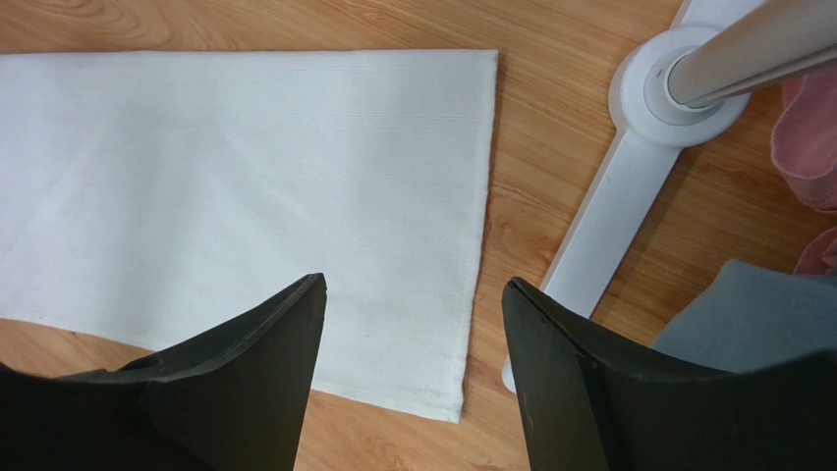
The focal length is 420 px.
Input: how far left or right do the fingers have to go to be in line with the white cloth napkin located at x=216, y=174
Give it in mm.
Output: Probably 149 mm left.
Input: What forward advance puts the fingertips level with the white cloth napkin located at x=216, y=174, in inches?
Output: Roughly 6.2 in.
